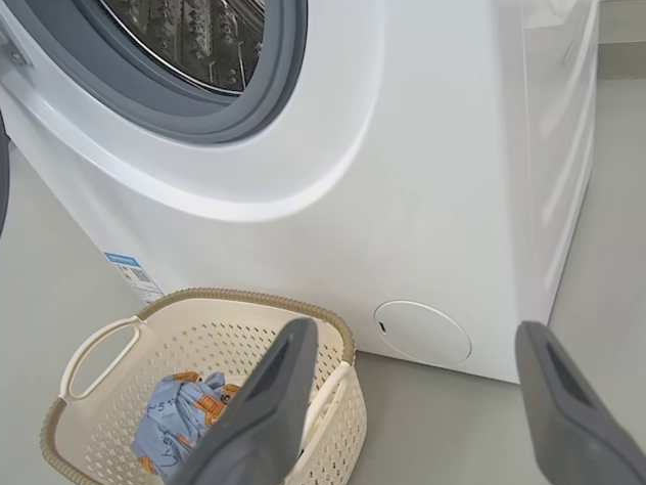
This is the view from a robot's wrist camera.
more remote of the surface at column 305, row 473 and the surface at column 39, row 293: surface at column 39, row 293
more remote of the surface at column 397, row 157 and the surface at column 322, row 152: surface at column 322, row 152
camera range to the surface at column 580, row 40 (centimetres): 48
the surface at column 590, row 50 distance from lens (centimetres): 55
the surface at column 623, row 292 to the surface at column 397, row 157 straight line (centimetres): 37
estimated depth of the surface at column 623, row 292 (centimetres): 55
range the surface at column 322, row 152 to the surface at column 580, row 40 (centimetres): 29
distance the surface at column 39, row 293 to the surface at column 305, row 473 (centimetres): 76
